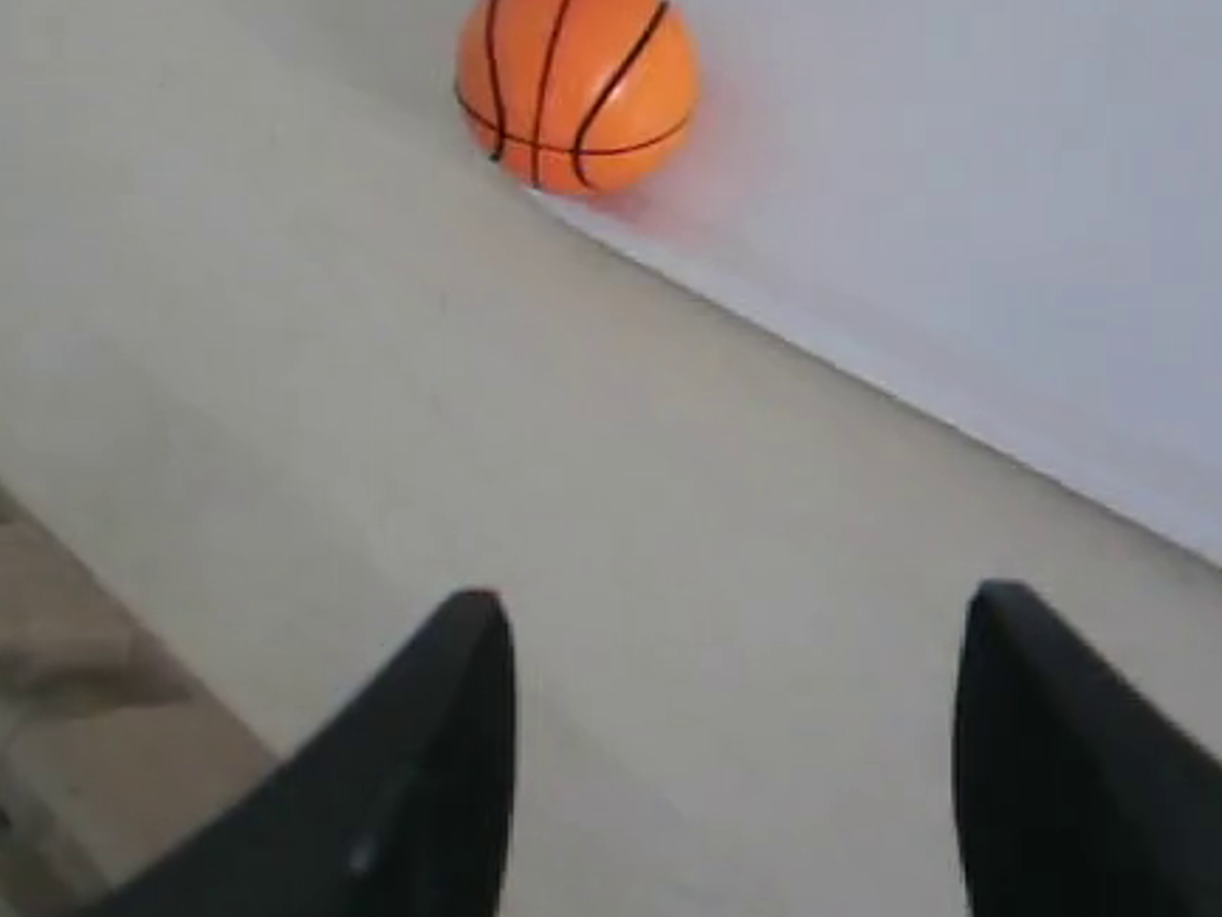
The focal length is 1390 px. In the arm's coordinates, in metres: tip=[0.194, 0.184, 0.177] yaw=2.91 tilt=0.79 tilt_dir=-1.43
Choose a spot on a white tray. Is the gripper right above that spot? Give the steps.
White tray: pixel (1198, 122)
Spot straight below the gripper: (1036, 782)
Error right in the picture ≈ 0.047 m
Error up in the picture ≈ 0.146 m
Picture right, in the arm's axes = (cos(yaw), sin(yaw)) = (cos(2.91), sin(2.91)) = (-0.973, 0.230)
Picture up, in the arm's axes = (-sin(yaw), cos(yaw)) = (-0.230, -0.973)
Move = error right × picture right + error up × picture up = 0.047 × (-0.973, 0.230) + 0.146 × (-0.230, -0.973) = (-0.079, -0.131) m
Target = tip + move = (0.194, 0.184) + (-0.079, -0.131) = (0.115, 0.053) m
Length of the move = √((-0.079)² + (-0.131)²) = 0.153 m
Lined up (within 0.02 m)? 0.153 ≥ 0.02, so no
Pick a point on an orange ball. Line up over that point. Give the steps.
Orange ball: pixel (577, 74)
Spot straight below the gripper: (1036, 782)
Error right in the picture ≈ -0.086 m
Error up in the picture ≈ 0.151 m
Picture right, in the arm's axes = (cos(yaw), sin(yaw)) = (cos(2.91), sin(2.91)) = (-0.973, 0.230)
Picture up, in the arm's axes = (-sin(yaw), cos(yaw)) = (-0.230, -0.973)
Move = error right × picture right + error up × picture up = -0.086 × (-0.973, 0.230) + 0.151 × (-0.230, -0.973) = (0.049, -0.167) m
Target = tip + move = (0.194, 0.184) + (0.049, -0.167) = (0.243, 0.017) m
Length of the move = √(0.049² + (-0.167)²) = 0.174 m
Lined up before moving (within 0.02 m)? 0.174 ≥ 0.02, so no
